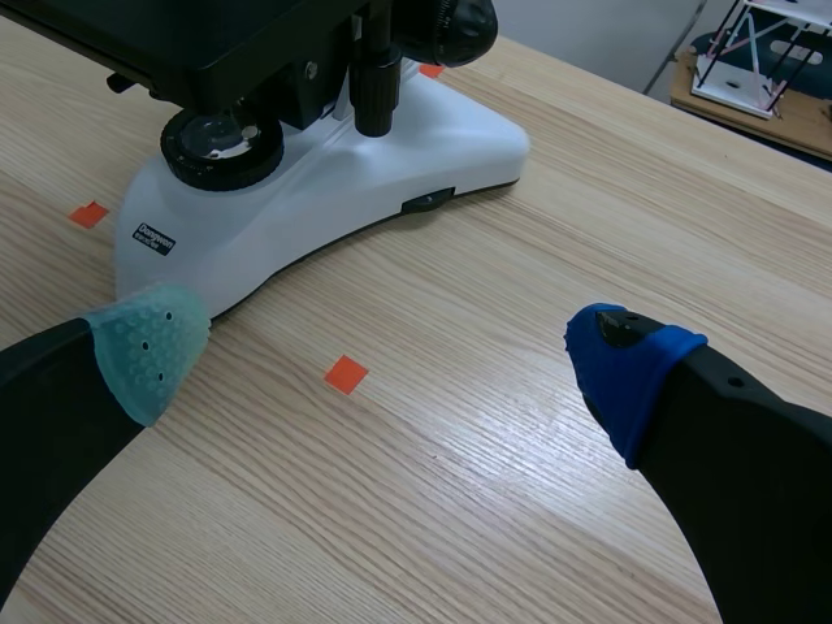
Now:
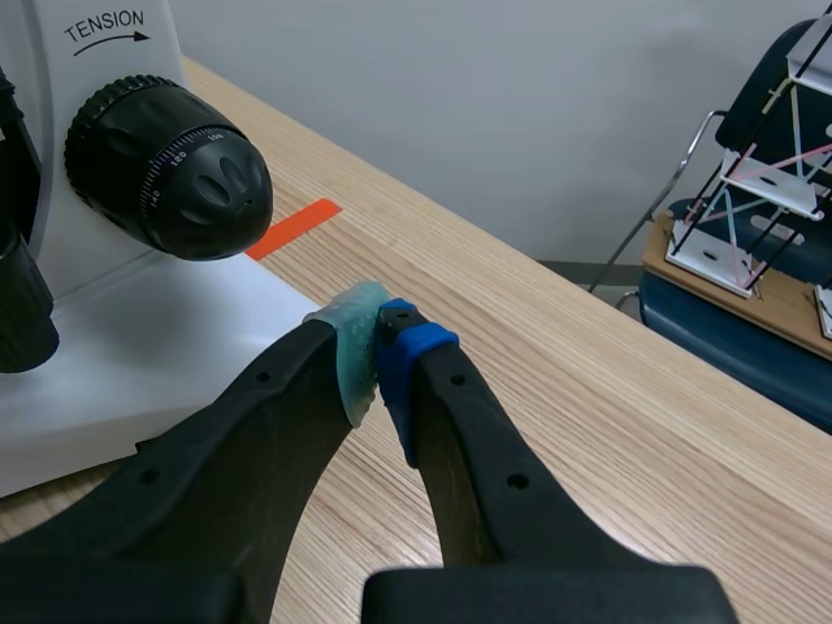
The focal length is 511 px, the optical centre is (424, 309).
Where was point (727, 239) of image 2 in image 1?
[748, 66]
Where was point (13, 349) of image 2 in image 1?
[385, 119]
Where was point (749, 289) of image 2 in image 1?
[770, 110]
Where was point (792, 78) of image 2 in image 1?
out of view
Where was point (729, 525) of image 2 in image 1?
[768, 230]
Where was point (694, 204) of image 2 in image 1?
[717, 36]
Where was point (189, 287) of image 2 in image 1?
[417, 100]
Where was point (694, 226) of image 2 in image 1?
[717, 58]
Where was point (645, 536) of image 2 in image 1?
[714, 238]
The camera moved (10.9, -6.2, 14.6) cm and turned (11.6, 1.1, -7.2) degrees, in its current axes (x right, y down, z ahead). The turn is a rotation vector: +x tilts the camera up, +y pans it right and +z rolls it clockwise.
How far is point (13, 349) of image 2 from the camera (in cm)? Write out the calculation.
Match in image 1: (385, 119)
Lens distortion: small
Without the rotation = (385, 119) rotated by (-11.6, -1.1, 7.2) degrees = (394, 226)
Shift in x = 394 − 13 = 381 px
Pixels from centre = 394 − 424 = -30 px
Depth = (focal length × move right − pixels from centre × move ahead) / shift = (511 × 10.9 − (-30) × 14.6) / 381 = (5569.9 − (-438)) / 381 = 6007.9 / 381 = 15.8 cm
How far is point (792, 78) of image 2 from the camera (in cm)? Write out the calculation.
Match in image 1: out of view, so can't triangulate
Estimated depth ≈ 82.0 cm
